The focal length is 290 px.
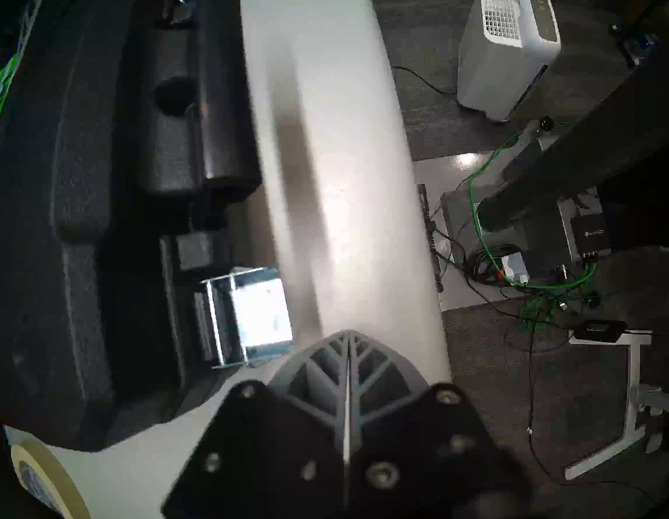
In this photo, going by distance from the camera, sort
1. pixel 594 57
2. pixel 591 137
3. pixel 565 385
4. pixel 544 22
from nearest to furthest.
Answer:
pixel 591 137 → pixel 544 22 → pixel 565 385 → pixel 594 57

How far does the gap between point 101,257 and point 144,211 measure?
0.025 m

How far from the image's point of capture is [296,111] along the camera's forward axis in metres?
0.190

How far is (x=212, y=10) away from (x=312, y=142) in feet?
0.336

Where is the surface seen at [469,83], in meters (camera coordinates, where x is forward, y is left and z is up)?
(0.932, -0.487, 0.641)

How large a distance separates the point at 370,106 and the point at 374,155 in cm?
3.6

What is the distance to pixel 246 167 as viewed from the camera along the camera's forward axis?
0.084 m

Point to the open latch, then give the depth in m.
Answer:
(266, 316), 0.115 m

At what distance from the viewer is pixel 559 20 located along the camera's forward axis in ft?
3.527

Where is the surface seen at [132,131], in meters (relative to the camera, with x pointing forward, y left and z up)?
(0.095, 0.075, 0.047)

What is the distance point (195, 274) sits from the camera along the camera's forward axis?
10.8 cm

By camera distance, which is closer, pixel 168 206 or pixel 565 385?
pixel 168 206

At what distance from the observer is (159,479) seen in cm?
17.2

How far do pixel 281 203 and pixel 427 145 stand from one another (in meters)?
1.040

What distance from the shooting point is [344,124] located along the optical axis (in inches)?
7.29

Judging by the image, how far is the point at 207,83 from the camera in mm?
84

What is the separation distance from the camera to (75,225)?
0.242ft

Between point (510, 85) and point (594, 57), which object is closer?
point (510, 85)
